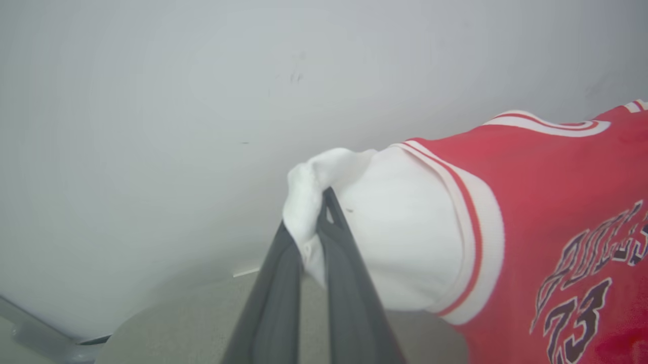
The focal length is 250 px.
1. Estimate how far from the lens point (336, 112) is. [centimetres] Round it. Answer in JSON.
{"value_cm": 41}
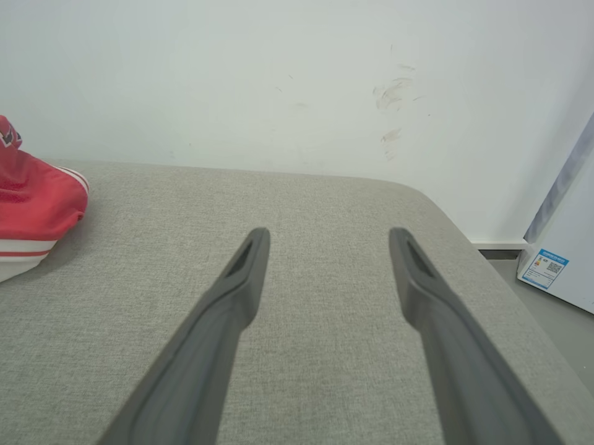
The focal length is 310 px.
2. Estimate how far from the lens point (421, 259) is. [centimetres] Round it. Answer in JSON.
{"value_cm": 9}
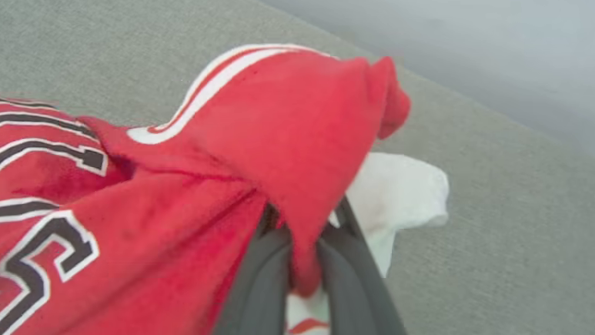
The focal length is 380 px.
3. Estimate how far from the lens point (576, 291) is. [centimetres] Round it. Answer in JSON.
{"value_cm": 26}
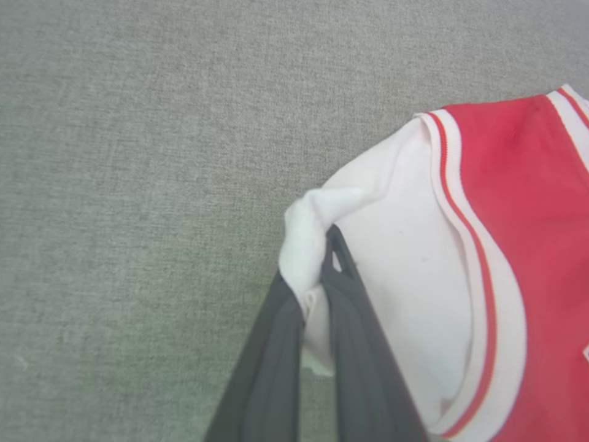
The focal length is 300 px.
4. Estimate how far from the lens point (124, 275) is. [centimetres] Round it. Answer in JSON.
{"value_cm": 13}
